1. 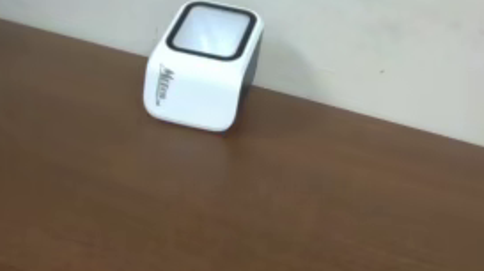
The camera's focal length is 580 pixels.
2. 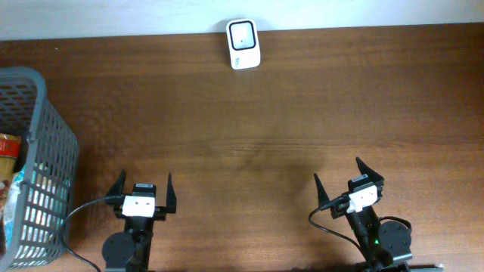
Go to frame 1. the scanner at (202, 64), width roughly 9.6 centimetres
